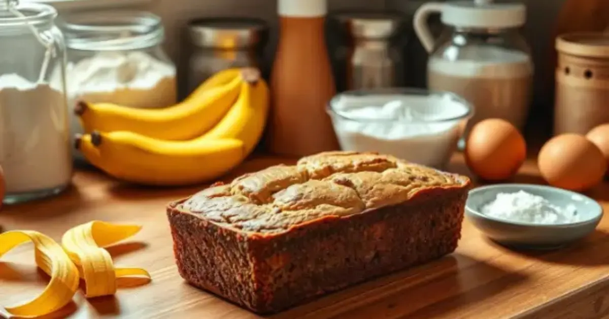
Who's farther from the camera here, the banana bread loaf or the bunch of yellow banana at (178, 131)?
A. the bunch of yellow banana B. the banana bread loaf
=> A.
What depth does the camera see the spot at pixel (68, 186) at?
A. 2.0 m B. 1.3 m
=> B.
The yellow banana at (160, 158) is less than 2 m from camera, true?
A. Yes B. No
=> A.
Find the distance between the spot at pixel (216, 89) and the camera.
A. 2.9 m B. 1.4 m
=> B.
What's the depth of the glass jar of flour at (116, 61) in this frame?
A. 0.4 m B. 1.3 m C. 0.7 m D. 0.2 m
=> B.
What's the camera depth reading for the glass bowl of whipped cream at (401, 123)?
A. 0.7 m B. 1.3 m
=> B.
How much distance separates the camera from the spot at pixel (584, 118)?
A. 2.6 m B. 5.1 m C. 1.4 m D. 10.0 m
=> C.
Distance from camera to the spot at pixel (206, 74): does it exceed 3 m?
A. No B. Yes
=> A.
